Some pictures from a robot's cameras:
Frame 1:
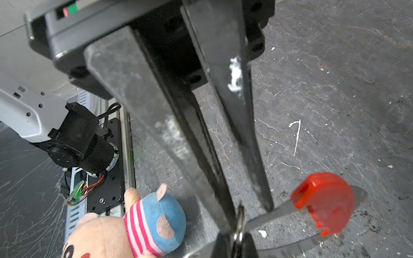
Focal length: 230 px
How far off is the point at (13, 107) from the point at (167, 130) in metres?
0.367 metres
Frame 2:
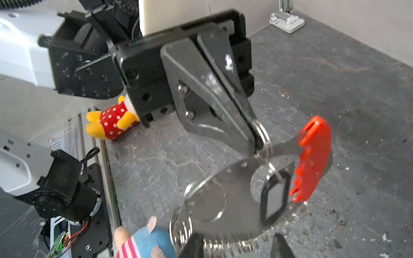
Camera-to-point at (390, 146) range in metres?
0.391 metres
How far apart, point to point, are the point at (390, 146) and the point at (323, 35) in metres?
0.369 metres
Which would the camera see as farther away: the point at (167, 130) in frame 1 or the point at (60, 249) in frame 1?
the point at (60, 249) in frame 1
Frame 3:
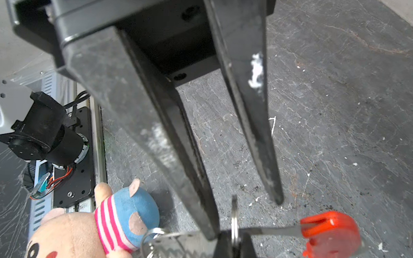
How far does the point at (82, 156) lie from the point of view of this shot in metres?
0.487 metres
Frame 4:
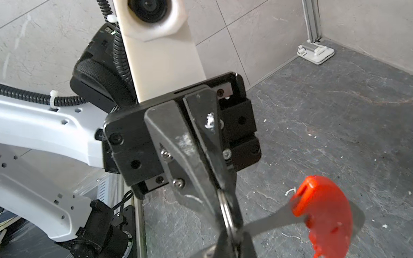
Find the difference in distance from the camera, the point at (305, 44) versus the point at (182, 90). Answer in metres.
0.543 metres
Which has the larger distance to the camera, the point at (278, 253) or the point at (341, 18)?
the point at (341, 18)
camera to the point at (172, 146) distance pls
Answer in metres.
0.126 metres
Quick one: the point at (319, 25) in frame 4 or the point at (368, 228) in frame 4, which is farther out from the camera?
the point at (319, 25) in frame 4
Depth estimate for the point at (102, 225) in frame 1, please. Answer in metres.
0.359 metres
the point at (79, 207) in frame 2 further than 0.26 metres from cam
yep
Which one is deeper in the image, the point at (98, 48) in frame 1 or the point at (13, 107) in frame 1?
the point at (13, 107) in frame 1
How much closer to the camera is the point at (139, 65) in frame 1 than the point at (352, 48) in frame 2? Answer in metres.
0.475 metres
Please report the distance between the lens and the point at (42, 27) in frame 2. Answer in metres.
0.239 metres
